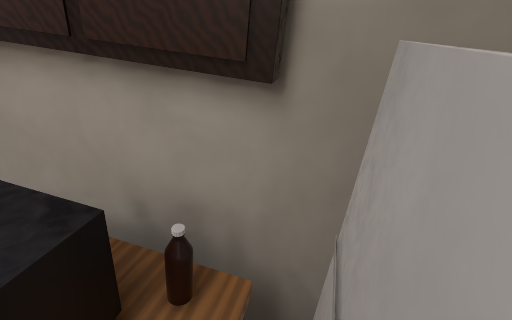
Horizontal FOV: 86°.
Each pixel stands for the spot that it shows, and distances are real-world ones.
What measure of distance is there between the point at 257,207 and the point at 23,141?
1175 mm

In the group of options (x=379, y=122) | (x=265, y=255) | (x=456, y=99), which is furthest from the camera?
(x=265, y=255)

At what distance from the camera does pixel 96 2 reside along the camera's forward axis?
81.3 centimetres

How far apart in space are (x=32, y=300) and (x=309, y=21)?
2.967 feet

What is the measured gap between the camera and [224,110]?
96.3 cm

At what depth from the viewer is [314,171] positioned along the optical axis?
966 millimetres

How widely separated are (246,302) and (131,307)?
34.4 cm

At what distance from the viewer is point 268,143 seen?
0.969m

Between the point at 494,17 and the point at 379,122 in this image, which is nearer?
the point at 379,122

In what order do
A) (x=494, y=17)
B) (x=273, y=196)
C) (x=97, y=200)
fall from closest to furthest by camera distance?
(x=494, y=17), (x=273, y=196), (x=97, y=200)

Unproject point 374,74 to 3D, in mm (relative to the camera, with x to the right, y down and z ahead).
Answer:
(342, -247, 790)

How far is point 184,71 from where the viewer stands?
944 mm

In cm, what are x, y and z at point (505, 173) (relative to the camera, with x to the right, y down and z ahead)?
(14.9, 0.8, 16.4)

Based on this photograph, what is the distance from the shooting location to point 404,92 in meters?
0.416

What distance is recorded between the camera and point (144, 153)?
1.141 metres

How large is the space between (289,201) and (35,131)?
3.940ft

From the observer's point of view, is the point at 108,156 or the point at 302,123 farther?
the point at 108,156

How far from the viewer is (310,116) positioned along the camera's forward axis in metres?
0.890

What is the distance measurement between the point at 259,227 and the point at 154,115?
612 mm

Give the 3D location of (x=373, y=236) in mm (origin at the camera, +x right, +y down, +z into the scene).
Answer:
(178, 116, 414)

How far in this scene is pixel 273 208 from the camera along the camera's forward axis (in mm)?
1078

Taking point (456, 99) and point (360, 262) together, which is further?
point (360, 262)

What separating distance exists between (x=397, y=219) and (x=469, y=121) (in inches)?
5.95
